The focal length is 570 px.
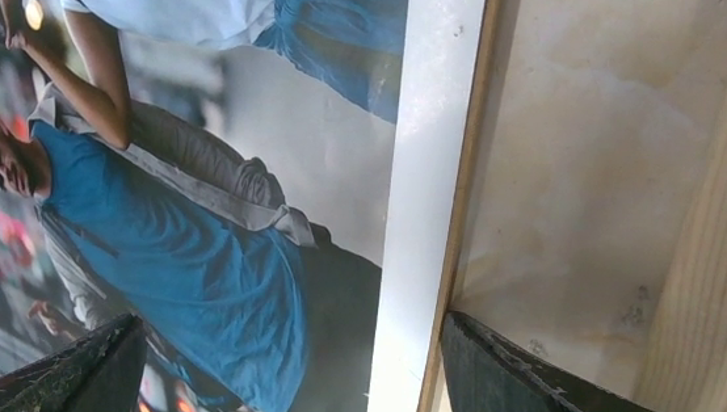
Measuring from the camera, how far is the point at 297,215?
171 millimetres

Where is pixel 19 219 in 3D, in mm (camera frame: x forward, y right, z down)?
(262, -169, 6)

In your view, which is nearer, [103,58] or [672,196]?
[672,196]

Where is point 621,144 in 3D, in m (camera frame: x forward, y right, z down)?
(0.122, 0.052, -0.012)

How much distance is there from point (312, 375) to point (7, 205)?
0.183m

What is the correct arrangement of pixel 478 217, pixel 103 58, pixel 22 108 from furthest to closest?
pixel 22 108 → pixel 103 58 → pixel 478 217

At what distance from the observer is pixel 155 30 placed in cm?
17.3

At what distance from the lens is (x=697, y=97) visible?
0.112 meters

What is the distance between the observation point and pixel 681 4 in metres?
0.109

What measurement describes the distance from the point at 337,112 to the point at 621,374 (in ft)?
0.312

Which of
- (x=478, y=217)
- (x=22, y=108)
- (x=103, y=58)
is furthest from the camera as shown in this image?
(x=22, y=108)

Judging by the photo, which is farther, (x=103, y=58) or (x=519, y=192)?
(x=103, y=58)

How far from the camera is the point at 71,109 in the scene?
0.208 metres

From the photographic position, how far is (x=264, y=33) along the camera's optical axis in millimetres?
154

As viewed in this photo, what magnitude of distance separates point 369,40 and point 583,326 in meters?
0.086

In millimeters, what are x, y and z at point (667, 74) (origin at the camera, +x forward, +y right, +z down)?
(114, 56, -24)

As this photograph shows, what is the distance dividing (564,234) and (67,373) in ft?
0.355

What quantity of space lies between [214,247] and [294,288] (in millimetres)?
35

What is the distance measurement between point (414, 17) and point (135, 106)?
0.348 feet

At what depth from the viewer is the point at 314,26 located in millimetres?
146

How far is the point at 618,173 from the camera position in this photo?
0.406 feet

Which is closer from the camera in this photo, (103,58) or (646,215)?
(646,215)

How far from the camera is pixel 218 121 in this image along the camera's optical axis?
0.173m
